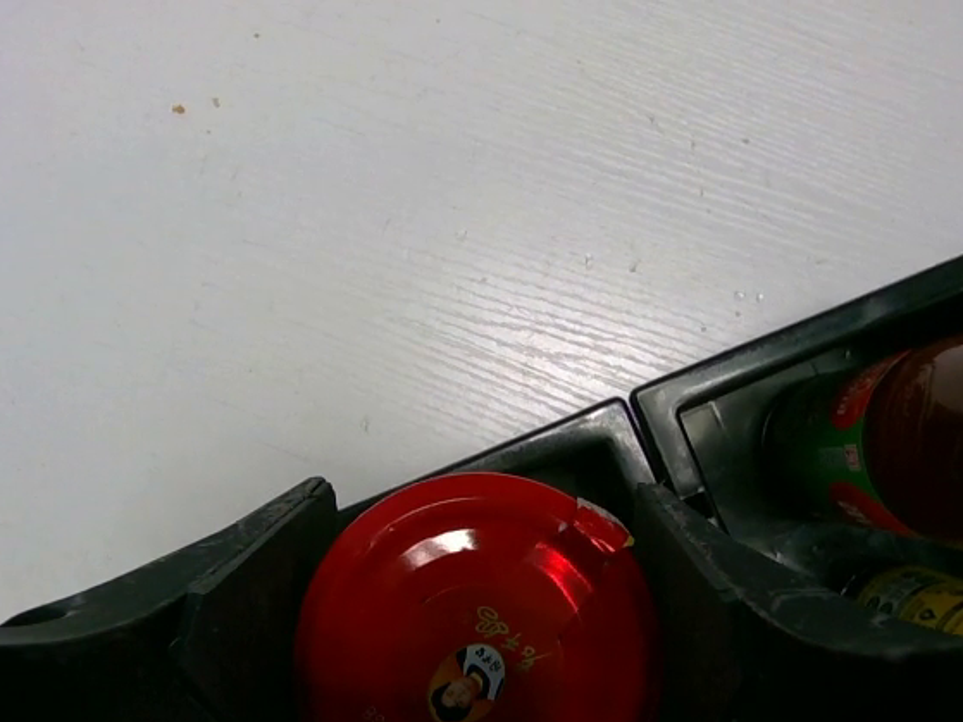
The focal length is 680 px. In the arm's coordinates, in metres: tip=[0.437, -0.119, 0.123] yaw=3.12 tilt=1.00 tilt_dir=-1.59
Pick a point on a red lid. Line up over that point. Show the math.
Red lid: pixel (478, 653)
Going straight down, the gripper lands at: (484, 496)
Gap right in the picture ≈ 0.001 m
Gap up in the picture ≈ -0.026 m
Picture right, in the arm's axes = (cos(yaw), sin(yaw)) = (cos(3.12), sin(3.12)) = (-1.000, 0.022)
Picture up, in the arm's axes = (-sin(yaw), cos(yaw)) = (-0.022, -1.000)
Move = gap right * picture right + gap up * picture up = 0.001 * (-1.000, 0.022) + (-0.026) * (-0.022, -1.000) = (0.000, 0.026) m
New position = tip + move = (0.437, -0.119) + (0.000, 0.026) = (0.437, -0.093) m
Length of the move = sqrt(0.000^2 + 0.026^2) = 0.026 m
Already lined up (within 0.02 m)? 0.026 >= 0.02, so no
